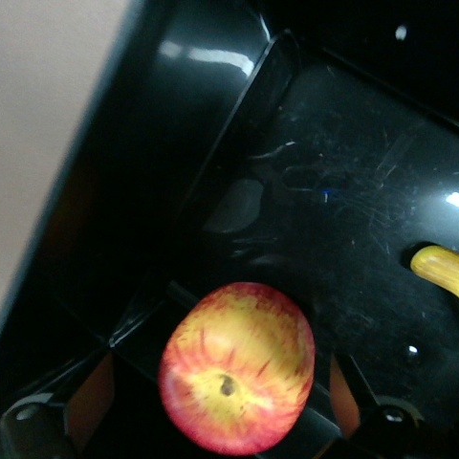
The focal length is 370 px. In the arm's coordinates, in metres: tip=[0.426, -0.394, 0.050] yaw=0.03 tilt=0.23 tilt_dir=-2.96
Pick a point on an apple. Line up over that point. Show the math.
Apple: at (236, 368)
Where the gripper would land: (221, 373)
Offset right in the image ≈ 0.011 m
Offset up in the image ≈ 0.011 m
Image right, in the arm's axes = (cos(yaw), sin(yaw)) = (cos(0.03), sin(0.03)) = (1.000, 0.030)
Image up, in the arm's axes = (-sin(yaw), cos(yaw)) = (-0.030, 1.000)
Move = offset right * image right + offset up * image up = 0.011 * (1.000, 0.030) + 0.011 * (-0.030, 1.000) = (0.011, 0.011) m
New position = tip + move = (0.426, -0.394) + (0.011, 0.011) = (0.437, -0.383) m
Length of the move = sqrt(0.011^2 + 0.011^2) = 0.016 m
Already lined up (within 0.02 m)? 0.016 < 0.02, so yes
